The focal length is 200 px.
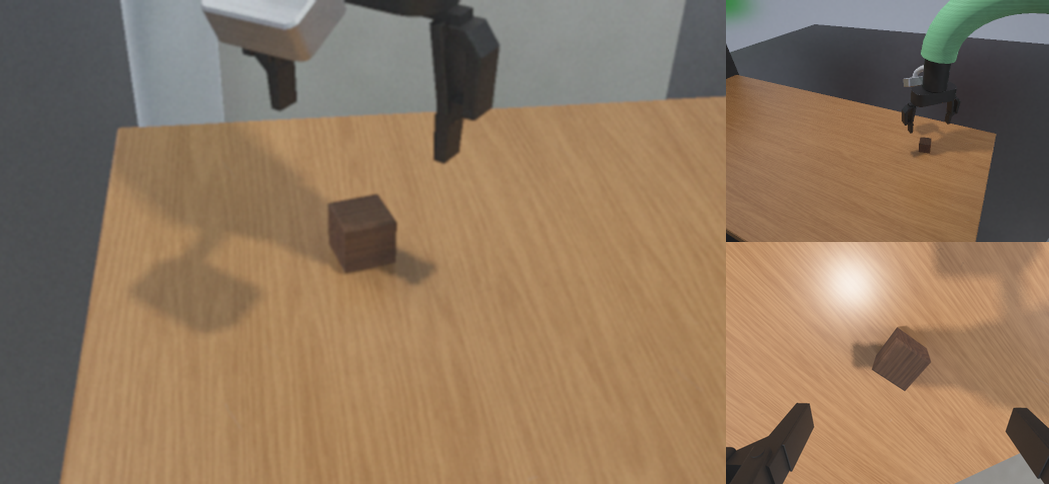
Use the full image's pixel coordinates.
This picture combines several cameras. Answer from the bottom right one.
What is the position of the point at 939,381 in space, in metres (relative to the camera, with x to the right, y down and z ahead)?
(0.048, 0.017, 0.190)

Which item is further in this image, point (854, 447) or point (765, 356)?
point (854, 447)

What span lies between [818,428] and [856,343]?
4.37 inches

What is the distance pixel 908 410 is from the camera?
206mm

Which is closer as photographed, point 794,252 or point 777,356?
point 794,252

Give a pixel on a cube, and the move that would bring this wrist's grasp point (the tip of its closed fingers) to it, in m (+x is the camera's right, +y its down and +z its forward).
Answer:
(901,359), offset (-0.002, -0.032, 0.041)

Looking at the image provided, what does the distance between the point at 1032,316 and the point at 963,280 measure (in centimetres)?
6.4

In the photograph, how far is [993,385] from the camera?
0.618 ft

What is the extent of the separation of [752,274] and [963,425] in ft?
0.772

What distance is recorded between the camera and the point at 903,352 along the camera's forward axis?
14.6 cm

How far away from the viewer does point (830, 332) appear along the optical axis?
0.581ft

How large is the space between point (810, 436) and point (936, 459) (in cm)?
14.5

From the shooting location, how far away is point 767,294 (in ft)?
0.548

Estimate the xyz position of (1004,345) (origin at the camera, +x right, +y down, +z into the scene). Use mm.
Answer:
(99, -15, 172)

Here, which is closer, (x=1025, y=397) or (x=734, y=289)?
(x=734, y=289)

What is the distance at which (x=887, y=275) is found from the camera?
0.155m

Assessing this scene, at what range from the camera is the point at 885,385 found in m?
0.196

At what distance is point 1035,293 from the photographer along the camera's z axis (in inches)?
6.05
